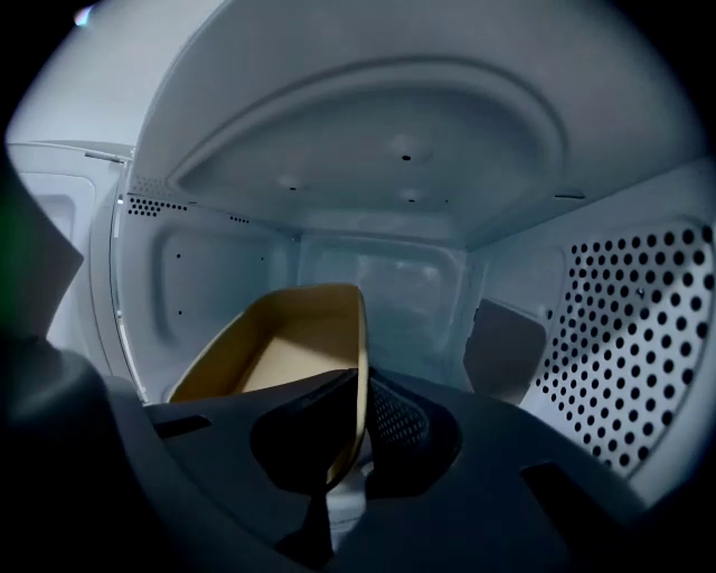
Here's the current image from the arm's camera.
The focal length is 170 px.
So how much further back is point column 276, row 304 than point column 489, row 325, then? Point column 276, row 304 is 4.6 centimeters farther back.
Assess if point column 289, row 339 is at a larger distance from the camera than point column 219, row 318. nope
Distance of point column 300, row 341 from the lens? The depth is 15.5 centimeters.
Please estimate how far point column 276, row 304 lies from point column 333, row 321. approx 6.4 centimeters
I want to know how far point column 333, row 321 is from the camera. 16.8 centimeters or so.
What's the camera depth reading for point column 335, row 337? The camera is 15.6 centimeters from point column 335, row 337.
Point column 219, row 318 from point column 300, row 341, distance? It's about 13.2 centimeters.
